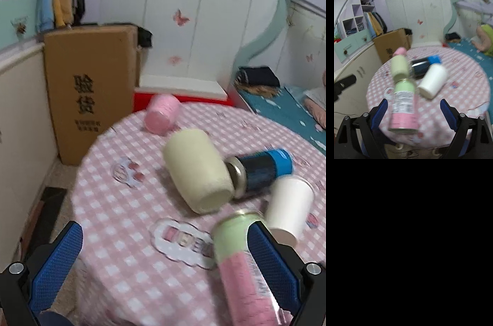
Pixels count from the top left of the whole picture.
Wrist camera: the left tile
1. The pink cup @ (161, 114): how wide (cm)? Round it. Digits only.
6
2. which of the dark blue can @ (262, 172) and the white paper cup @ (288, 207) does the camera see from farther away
dark blue can
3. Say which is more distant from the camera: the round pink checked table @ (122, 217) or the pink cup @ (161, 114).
pink cup
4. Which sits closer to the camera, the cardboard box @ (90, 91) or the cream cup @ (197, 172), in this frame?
cream cup
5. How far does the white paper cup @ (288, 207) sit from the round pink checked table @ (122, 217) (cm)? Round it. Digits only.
21
